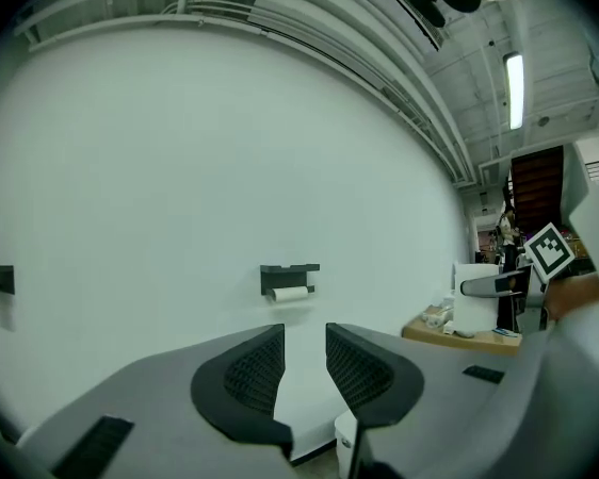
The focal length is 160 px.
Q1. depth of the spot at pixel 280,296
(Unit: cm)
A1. 48.2 cm.

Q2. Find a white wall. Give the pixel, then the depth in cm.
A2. 177,191, 43.0 cm

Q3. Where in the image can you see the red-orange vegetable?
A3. I can't spot any red-orange vegetable.

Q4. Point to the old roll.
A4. 290,293

